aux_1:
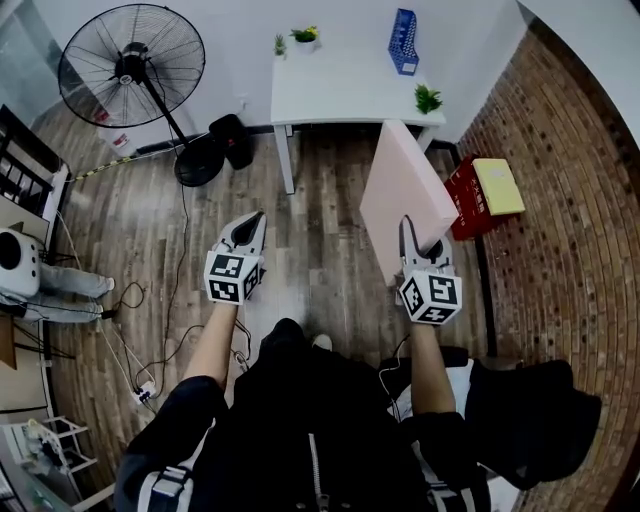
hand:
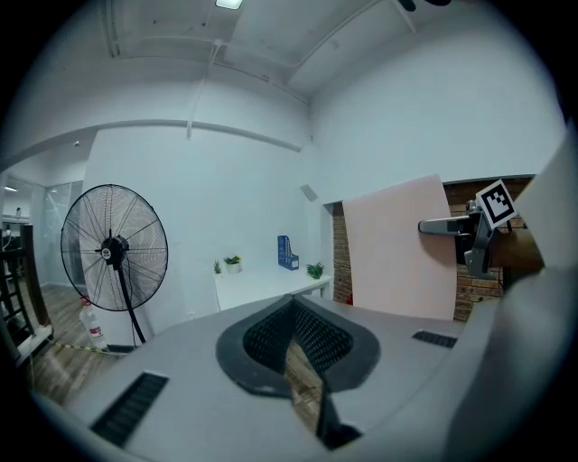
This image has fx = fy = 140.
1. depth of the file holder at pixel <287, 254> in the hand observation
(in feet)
4.4 ft, roughly.
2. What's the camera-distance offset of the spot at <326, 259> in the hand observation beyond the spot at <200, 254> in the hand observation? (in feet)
That's about 1.9 ft.
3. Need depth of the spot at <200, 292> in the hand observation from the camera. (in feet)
Close to 3.3 ft.
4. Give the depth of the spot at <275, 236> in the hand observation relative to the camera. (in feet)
4.6 ft, roughly.
